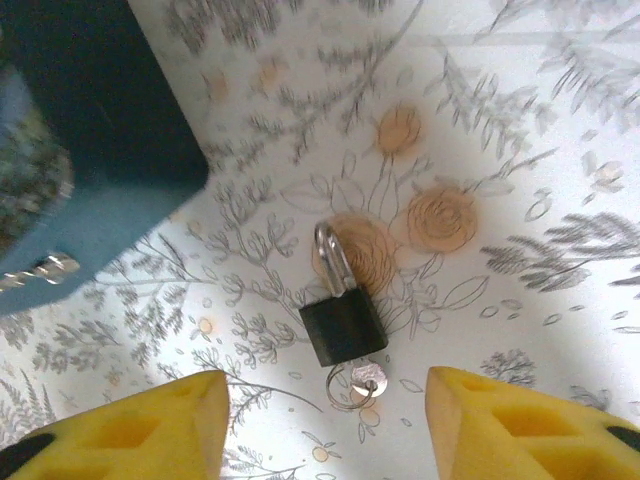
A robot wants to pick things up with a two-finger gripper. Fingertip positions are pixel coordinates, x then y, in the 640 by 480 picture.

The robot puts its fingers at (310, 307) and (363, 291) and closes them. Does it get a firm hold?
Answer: No

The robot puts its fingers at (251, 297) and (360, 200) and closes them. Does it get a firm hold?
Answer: No

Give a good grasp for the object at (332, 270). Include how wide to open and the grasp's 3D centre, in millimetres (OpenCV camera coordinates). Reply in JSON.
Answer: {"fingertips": [[289, 338], [402, 283]], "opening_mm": 64, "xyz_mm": [8, 33, 174]}

